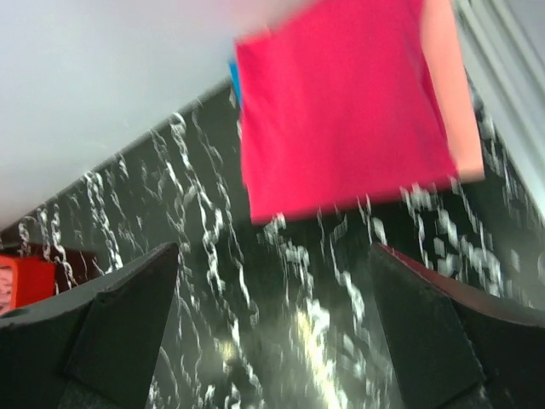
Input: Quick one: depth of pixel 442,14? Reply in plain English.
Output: 313 millimetres.
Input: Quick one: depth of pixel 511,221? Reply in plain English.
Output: 334 millimetres.
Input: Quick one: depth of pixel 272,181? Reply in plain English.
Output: 361 millimetres.
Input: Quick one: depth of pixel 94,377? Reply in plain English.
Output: 82 millimetres.
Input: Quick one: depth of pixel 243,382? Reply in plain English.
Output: 456 millimetres.
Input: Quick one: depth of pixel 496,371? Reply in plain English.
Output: 65 millimetres.
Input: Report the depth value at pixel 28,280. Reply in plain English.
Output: Its depth is about 589 millimetres.
